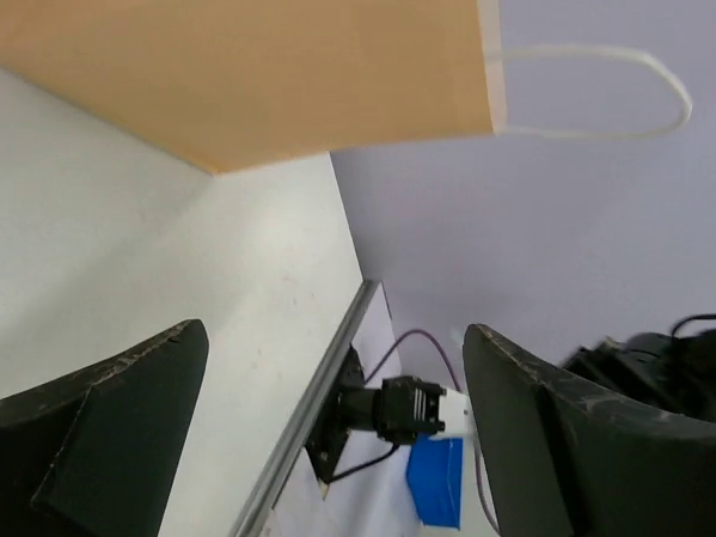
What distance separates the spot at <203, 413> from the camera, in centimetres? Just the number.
42
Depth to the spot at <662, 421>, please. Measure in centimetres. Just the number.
7
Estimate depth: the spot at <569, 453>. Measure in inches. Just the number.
3
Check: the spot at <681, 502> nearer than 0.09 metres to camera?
Yes
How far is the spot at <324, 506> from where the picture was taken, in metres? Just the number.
0.63
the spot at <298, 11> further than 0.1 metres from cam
Yes
